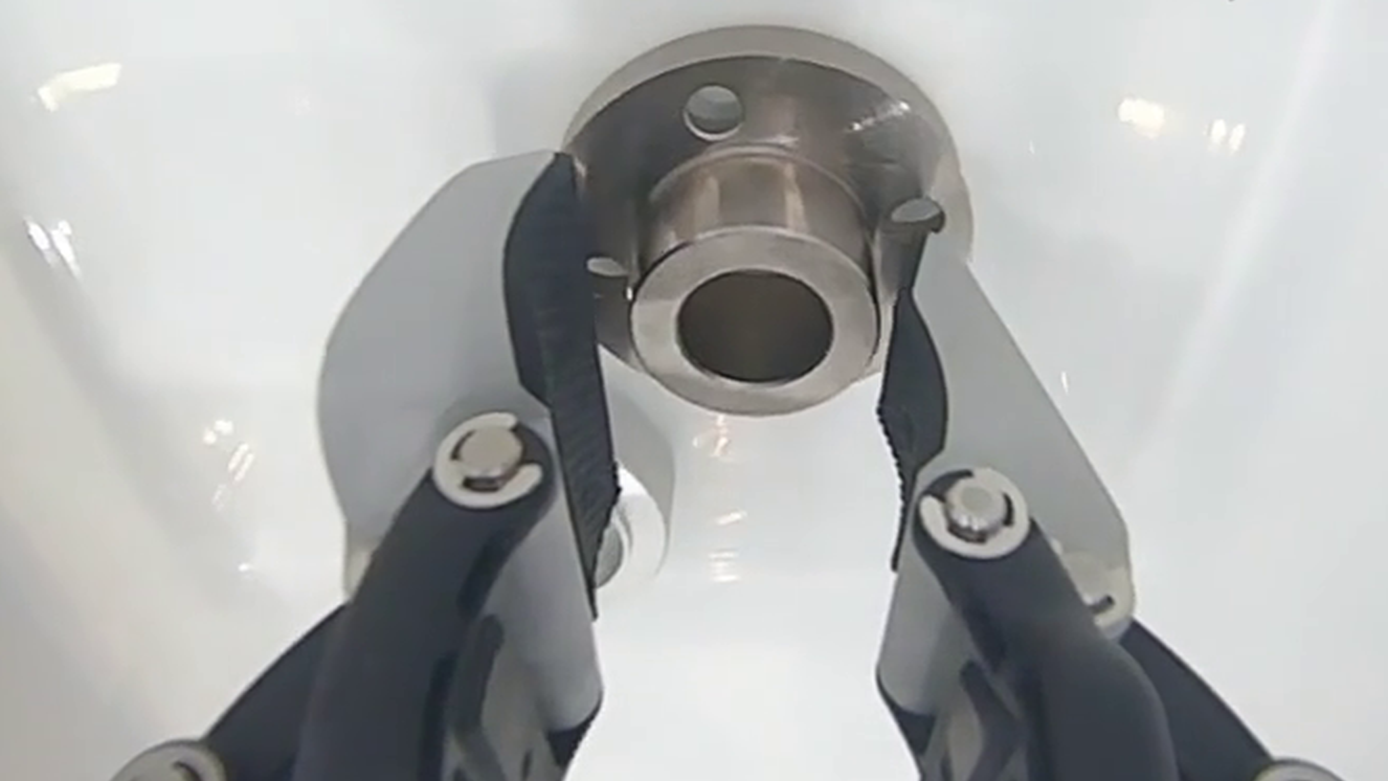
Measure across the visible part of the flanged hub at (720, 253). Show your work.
True size ≈ 4.8 cm
Edge pixels: (652, 377), (839, 41)
Size in pixels = √((839 - 652)² + (377 - 41)²) = 385 px
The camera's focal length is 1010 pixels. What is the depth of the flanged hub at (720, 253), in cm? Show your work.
Distance from the camera = focal length · true size / size in pixels = 1010 · 4.8 / 385 = 12.6 cm
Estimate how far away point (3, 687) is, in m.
0.18
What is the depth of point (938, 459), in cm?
9.2
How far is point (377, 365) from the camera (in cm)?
10.0
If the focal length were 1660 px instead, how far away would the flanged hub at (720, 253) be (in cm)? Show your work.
Distance from the camera = focal length · true size / size in pixels = 1660 · 4.8 / 385 = 20.7 cm
